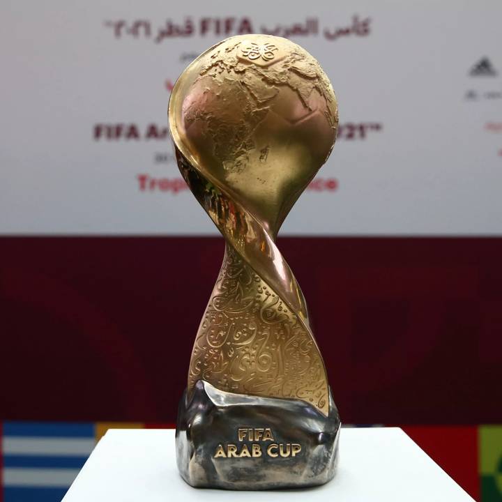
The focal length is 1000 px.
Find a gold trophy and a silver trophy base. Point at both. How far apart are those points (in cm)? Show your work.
Gold trophy: at (256, 293), depth ~ 94.1 cm
Silver trophy base: at (254, 441), depth ~ 91.3 cm
Difference in the image plane ~ 13.5 cm
Depth difference = 94.1 - 91.3 = 2.8 cm
Distance = sqrt(difference in the image plane**2 + depth difference**2) = sqrt(13.5**2 + 2.8**2) = 13.8 cm
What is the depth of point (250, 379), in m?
0.928
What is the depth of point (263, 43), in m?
0.915
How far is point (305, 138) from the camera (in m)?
0.919
